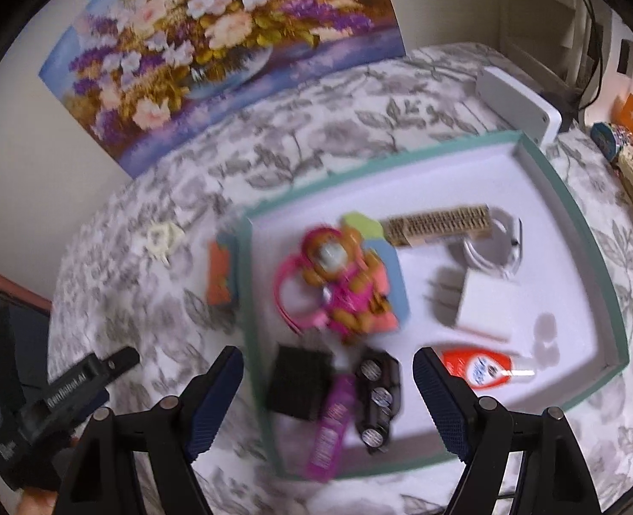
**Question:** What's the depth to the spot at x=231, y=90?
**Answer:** The image puts the spot at x=231, y=90 at a depth of 356 millimetres.

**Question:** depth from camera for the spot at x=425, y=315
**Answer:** The spot at x=425, y=315 sits 175 millimetres from the camera.

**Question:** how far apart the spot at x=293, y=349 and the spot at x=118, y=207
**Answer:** The 3D distance between the spot at x=293, y=349 and the spot at x=118, y=207 comes to 527 millimetres.

